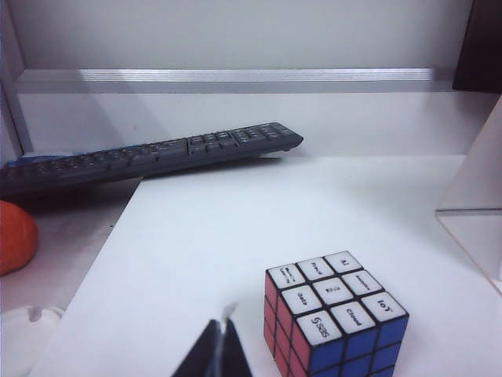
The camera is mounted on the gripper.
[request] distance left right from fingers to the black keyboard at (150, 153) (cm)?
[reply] Should be 13.8 centimetres to the left.
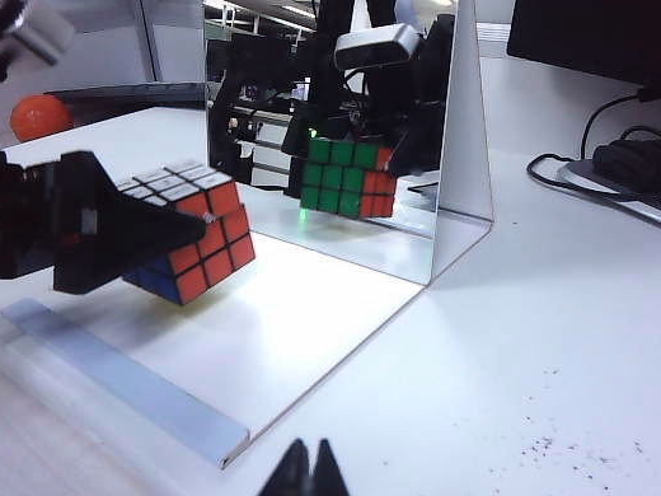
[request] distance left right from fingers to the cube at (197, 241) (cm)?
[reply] Should be 8.0 centimetres to the left.
